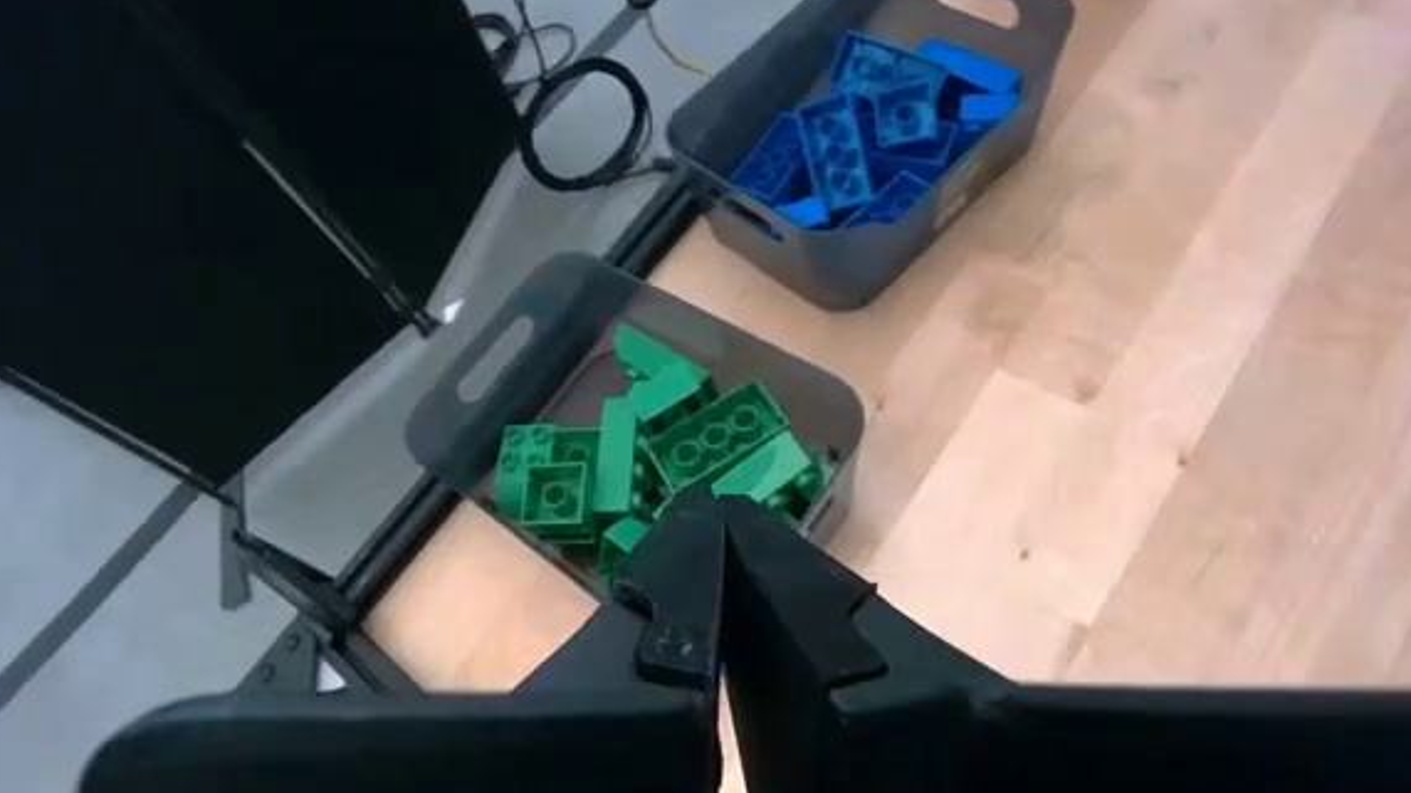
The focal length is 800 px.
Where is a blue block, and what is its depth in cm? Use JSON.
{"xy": [997, 77], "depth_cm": 46.1}
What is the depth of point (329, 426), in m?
1.65
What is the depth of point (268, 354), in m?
1.52
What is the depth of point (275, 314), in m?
1.48
